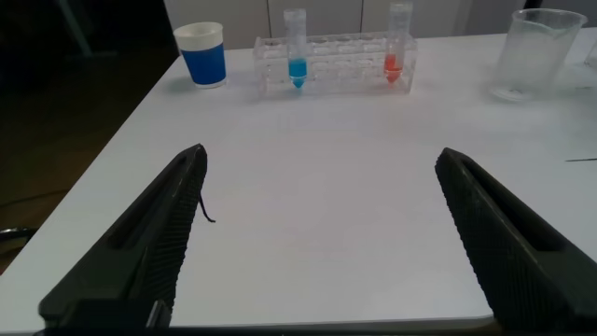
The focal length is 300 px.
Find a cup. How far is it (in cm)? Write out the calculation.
Pixel: (200, 37)
Opposite edges: (197, 22), (202, 87)
Apparent size = √((202 - 197)² + (87 - 22)²) = 65 px
True size ≈ 10.6 cm
Distance = focal length × true size / apparent size = 300 × 10.6 / 65 = 48.9 cm
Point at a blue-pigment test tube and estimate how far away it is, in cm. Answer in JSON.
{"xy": [295, 15], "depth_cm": 41.3}
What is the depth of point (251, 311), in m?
0.224
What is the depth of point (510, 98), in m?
0.432
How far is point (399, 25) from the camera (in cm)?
42.4
